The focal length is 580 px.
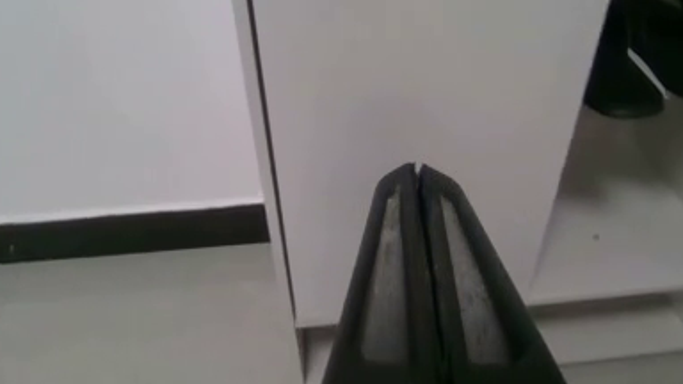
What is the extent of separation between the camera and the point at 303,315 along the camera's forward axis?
571mm

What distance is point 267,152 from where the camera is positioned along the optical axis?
17.21 inches

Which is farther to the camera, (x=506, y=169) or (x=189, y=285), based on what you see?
(x=189, y=285)

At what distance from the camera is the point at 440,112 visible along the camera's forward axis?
0.441m

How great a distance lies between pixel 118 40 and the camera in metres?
0.672

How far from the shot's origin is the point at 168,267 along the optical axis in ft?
2.791

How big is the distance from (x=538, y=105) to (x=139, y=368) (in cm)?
57.2

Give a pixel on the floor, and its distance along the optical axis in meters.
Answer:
(36, 381), 0.724 meters

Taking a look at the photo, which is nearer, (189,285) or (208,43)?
(208,43)

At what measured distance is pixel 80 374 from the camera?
0.728m

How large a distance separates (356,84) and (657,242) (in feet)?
1.529

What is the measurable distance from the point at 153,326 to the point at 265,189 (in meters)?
0.409

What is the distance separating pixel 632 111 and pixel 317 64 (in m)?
0.283

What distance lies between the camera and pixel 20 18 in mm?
649

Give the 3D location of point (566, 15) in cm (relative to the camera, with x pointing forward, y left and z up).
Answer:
(40.2, -15.8, 12.4)

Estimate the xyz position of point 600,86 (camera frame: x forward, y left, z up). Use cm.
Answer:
(50.8, -23.1, 9.4)

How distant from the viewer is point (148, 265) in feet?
2.804

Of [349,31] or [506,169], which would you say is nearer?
[349,31]
